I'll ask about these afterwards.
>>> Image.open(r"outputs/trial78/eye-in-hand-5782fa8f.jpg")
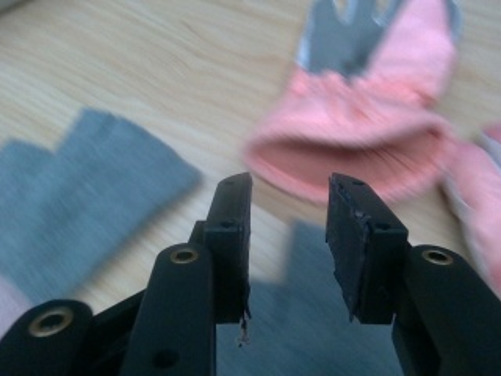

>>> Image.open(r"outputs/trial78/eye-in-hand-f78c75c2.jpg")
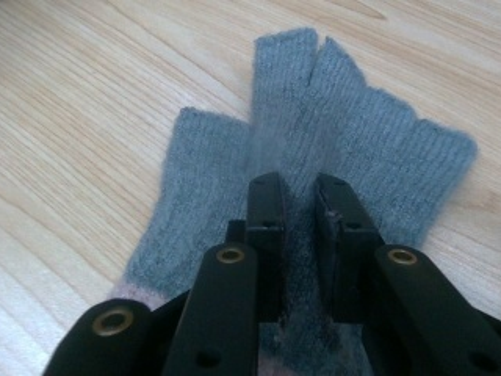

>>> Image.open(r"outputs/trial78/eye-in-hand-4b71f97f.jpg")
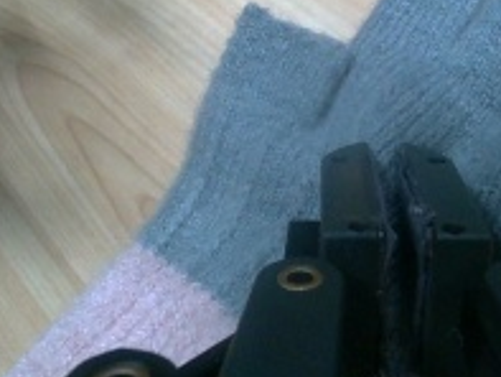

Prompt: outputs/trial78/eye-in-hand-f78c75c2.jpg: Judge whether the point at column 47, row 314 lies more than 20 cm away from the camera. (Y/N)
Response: N.

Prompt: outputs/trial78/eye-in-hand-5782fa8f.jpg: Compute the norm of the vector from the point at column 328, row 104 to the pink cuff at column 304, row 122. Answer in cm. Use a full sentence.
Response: Measured point to point, the point at column 328, row 104 and the pink cuff at column 304, row 122 are 1.7 cm apart.

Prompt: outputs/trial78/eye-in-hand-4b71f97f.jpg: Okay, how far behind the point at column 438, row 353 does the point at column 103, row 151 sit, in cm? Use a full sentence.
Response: Relative to the camera, the point at column 103, row 151 is deeper than the point at column 438, row 353 by 14.3 cm.

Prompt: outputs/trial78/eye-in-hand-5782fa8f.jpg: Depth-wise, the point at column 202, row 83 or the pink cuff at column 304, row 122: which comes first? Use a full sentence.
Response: Of the point at column 202, row 83 and the pink cuff at column 304, row 122, the shallower in depth is the pink cuff at column 304, row 122.

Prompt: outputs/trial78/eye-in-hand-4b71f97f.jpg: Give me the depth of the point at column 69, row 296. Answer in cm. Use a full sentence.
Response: The distance from the camera to the point at column 69, row 296 is 19.1 cm.

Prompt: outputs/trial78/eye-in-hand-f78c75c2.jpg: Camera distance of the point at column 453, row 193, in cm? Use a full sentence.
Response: The scene depth at the point at column 453, row 193 is 11.3 cm.

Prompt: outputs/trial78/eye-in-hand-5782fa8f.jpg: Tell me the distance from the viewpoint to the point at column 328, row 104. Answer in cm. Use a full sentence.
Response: The distance from the camera to the point at column 328, row 104 is 16.6 cm.

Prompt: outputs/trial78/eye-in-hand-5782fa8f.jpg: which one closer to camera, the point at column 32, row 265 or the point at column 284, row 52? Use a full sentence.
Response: Comparing the point at column 32, row 265 and the point at column 284, row 52, the smaller distance from the camera belongs to the point at column 32, row 265.

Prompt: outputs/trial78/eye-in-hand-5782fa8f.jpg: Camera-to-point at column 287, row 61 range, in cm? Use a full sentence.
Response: The scene depth at the point at column 287, row 61 is 26.2 cm.

